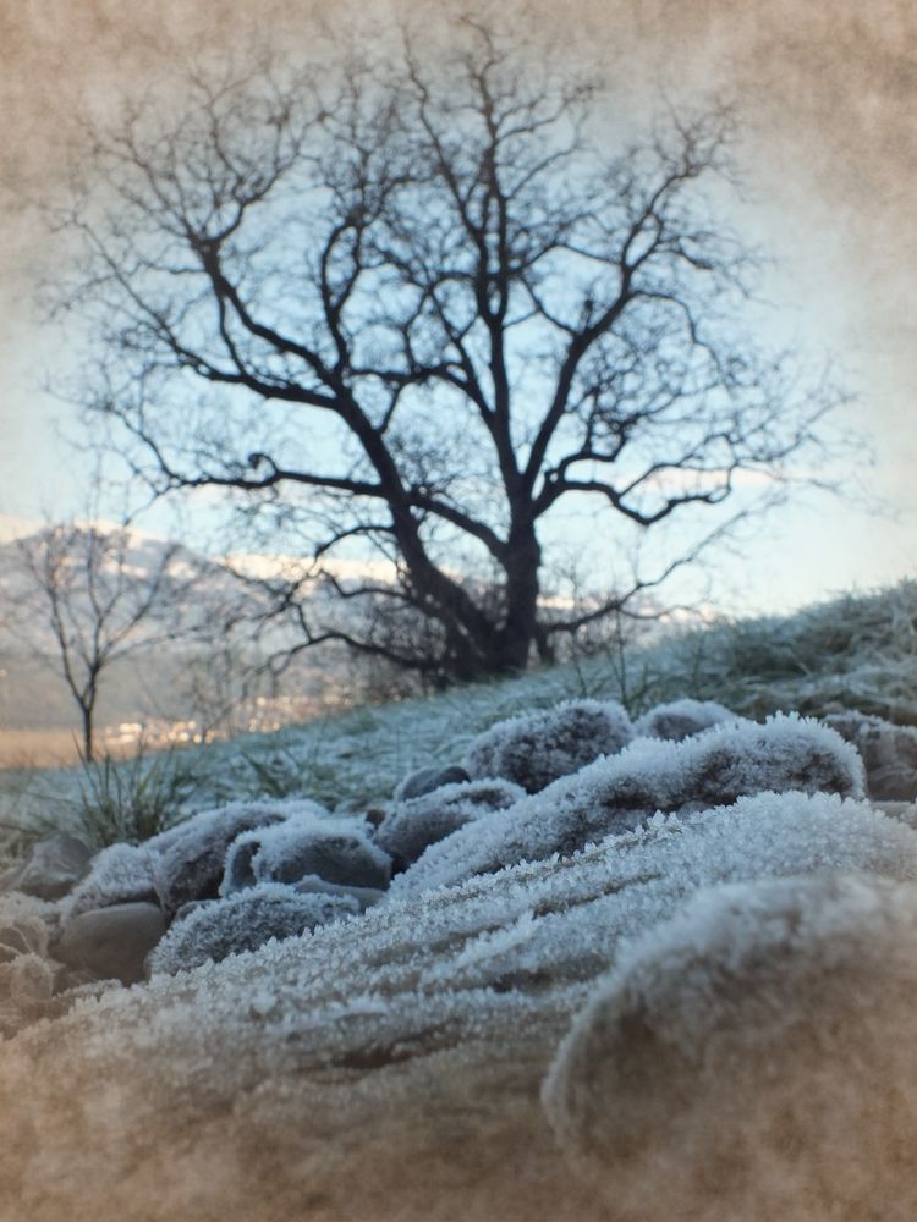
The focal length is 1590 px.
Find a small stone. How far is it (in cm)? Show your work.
Pixel: (111, 941)
Edge pixels: (55, 957), (164, 925)
Apparent size = √((164 − 55)² + (957 − 925)²) = 114 px
Real size ≈ 7.6 cm
Distance from the camera = focal length × real size / apparent size = 1590 × 7.6 / 114 = 106.0 cm
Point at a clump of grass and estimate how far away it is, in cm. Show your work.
Pixel: (132, 796)
Edge pixels: (75, 819), (197, 770)
Apparent size = √((197 − 75)² + (819 − 770)²) = 131 px
Real size ≈ 11.9 cm
Distance from the camera = focal length × real size / apparent size = 1590 × 11.9 / 131 = 144.4 cm
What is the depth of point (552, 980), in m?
0.70
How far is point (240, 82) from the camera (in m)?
0.91
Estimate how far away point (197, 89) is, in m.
0.92
